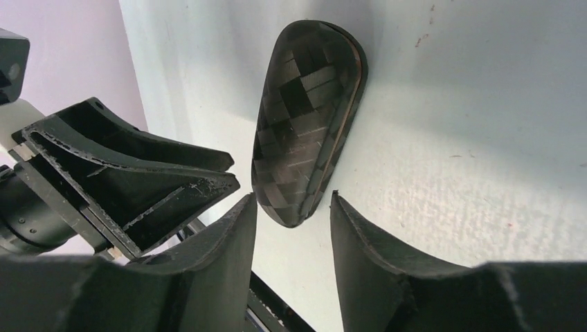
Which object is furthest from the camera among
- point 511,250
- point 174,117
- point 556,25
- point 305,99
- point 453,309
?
point 174,117

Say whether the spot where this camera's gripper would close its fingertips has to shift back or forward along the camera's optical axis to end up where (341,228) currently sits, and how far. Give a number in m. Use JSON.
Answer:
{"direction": "back", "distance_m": 0.035}

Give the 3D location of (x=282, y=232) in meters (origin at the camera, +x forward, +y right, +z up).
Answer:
(0.317, -0.015, -0.071)

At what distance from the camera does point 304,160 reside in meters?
0.203

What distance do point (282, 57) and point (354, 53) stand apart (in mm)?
47

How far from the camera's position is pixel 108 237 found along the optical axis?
7.37 inches

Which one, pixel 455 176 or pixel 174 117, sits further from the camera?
pixel 174 117

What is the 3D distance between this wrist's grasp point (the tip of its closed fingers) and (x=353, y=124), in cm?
7.9

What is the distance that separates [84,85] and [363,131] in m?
0.661

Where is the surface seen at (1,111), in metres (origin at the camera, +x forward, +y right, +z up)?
(0.182, -0.181, 0.034)

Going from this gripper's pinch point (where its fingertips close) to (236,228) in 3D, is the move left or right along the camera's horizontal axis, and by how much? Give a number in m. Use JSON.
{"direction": "left", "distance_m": 0.018}

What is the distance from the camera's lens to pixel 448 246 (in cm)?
17.0

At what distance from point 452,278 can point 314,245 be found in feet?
0.793

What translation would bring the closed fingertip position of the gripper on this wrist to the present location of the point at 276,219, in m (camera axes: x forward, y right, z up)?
(0.100, -0.015, -0.028)

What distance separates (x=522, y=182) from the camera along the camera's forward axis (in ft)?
0.436

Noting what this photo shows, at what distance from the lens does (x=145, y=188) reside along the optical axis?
19.5 cm

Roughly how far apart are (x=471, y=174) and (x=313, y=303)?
0.219 metres

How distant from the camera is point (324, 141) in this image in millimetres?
190

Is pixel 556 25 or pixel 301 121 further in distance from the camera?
pixel 301 121

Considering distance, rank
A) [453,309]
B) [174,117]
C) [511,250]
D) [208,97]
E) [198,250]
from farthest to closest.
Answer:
[174,117], [208,97], [511,250], [198,250], [453,309]

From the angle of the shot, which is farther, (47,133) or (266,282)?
(266,282)

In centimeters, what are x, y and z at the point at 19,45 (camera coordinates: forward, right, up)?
(18.2, -17.0, 7.4)

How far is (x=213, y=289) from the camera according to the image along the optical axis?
0.070m

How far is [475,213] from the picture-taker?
15.3 centimetres

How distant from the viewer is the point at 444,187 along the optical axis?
0.162 metres

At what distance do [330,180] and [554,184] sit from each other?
0.448ft

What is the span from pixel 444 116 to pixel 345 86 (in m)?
0.055
